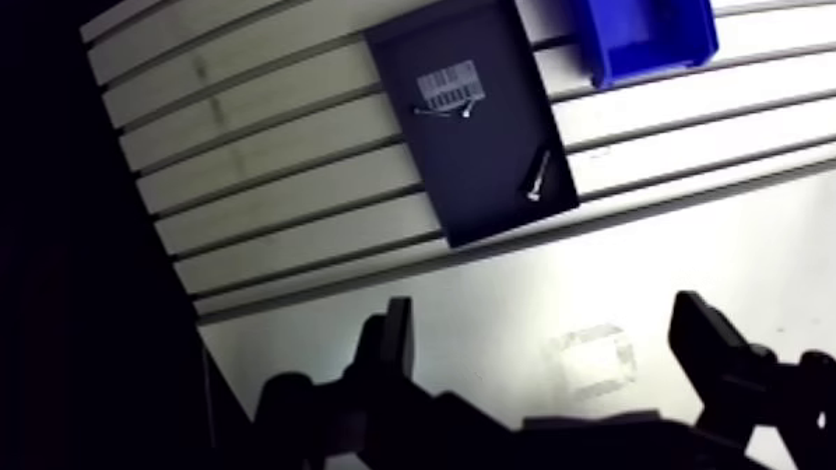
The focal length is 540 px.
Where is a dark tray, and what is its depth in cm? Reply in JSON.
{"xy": [452, 51], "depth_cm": 43.9}
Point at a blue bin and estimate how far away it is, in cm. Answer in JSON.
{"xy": [643, 17], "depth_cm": 42.6}
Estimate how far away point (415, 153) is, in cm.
46.4
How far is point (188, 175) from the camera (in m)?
0.49
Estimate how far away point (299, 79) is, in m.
0.46
